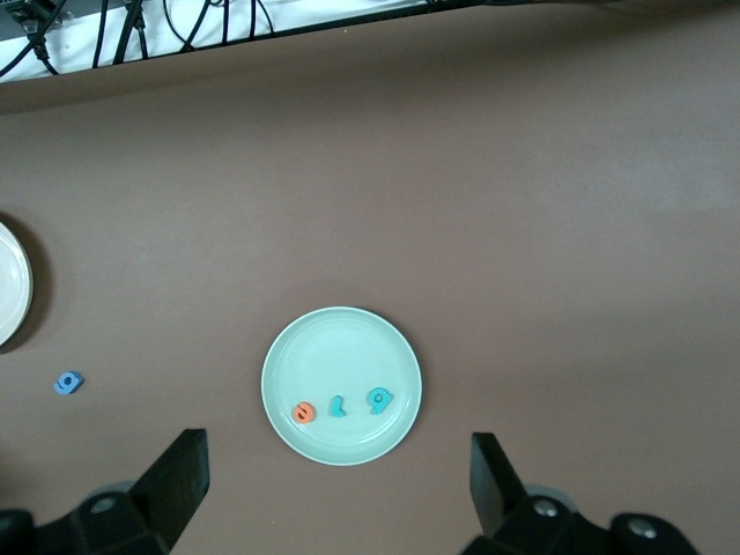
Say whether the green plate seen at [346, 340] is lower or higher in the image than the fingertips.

Higher.

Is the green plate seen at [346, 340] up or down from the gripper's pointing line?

Down.

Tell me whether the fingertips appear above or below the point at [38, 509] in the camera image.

Above.

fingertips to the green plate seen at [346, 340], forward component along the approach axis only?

40.1 cm.

